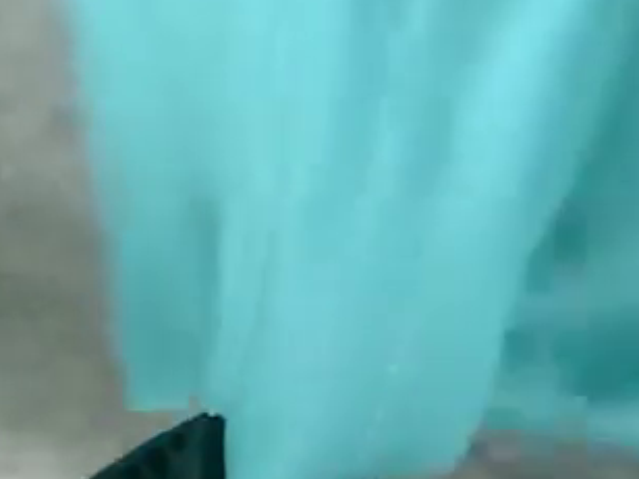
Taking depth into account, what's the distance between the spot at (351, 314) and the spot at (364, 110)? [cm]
2.8
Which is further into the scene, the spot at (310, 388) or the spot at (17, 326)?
spot at (17, 326)
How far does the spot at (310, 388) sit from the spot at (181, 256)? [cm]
3.8
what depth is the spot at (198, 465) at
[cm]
11.9
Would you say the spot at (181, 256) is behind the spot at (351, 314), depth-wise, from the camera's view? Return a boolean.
True
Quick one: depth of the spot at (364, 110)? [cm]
12.7
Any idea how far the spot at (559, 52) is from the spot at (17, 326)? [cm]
12.0
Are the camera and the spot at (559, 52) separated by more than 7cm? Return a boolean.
True
